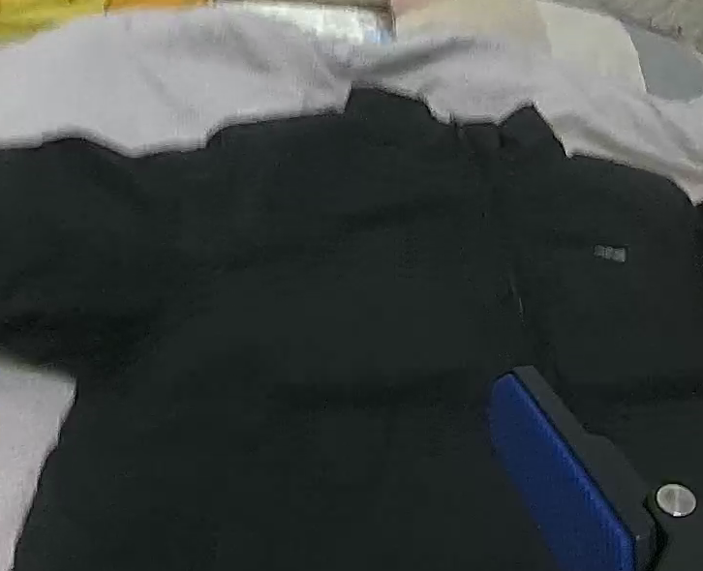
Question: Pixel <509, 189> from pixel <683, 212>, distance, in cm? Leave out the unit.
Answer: 18.9

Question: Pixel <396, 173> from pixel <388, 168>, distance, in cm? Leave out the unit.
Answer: 0.8

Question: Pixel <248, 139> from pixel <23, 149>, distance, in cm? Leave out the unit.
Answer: 17.8

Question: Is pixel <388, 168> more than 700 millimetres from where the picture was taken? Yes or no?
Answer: No.

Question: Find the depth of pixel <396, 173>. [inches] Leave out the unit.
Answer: 18.8

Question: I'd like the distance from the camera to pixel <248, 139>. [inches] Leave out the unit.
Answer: 18.2

